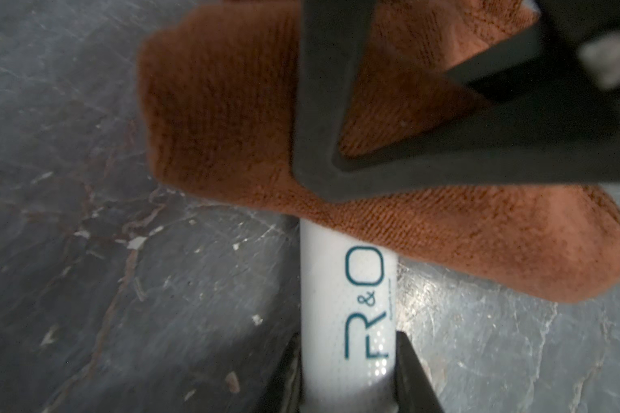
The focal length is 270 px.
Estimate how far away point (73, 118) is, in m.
0.096
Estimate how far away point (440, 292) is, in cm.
11.8
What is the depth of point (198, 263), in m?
0.096
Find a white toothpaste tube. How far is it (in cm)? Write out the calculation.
Position in the image: (347, 285)
Opposite edges: (301, 334), (396, 334)
Size in pixels = 396 - 301 = 95 px
Actual size: about 2.8 cm
Depth = focal length * actual size / size in pixels = 270 * 2.8 / 95 = 8.0 cm
